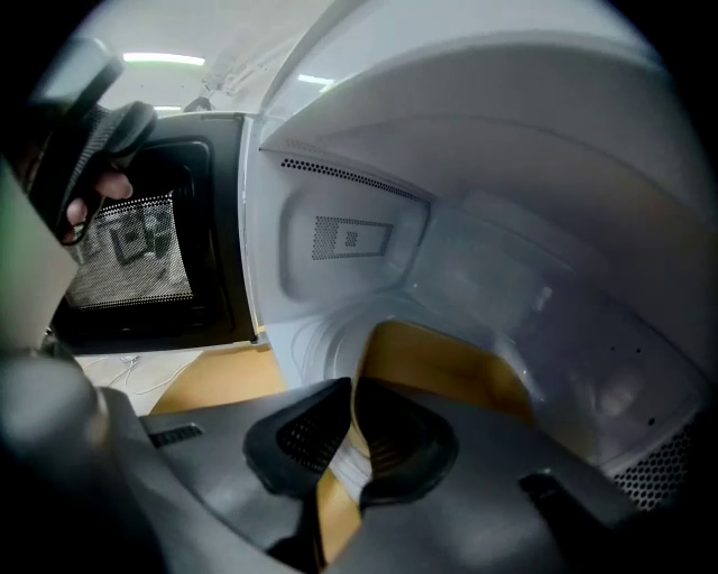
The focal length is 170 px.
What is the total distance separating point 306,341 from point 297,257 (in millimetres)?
96

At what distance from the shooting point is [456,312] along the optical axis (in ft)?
0.870

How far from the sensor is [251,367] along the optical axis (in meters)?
0.182

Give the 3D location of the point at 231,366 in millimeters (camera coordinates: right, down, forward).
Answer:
(-160, 93, 174)

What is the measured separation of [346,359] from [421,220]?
248mm

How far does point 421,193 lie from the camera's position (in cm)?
21.4

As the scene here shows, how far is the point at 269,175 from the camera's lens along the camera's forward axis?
0.347 feet

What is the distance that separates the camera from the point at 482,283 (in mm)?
235

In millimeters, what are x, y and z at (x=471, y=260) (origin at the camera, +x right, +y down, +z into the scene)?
(183, -52, 243)

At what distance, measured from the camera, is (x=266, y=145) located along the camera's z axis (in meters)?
0.087

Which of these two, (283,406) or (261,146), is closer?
(283,406)

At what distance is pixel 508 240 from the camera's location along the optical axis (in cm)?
19.7

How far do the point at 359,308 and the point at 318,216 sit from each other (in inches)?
5.38

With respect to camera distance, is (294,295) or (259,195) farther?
(294,295)

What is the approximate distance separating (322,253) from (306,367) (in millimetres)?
136

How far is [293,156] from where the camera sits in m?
0.105

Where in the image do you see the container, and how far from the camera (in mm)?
(450, 359), 150 mm

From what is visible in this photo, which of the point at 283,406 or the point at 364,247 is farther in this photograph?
the point at 364,247
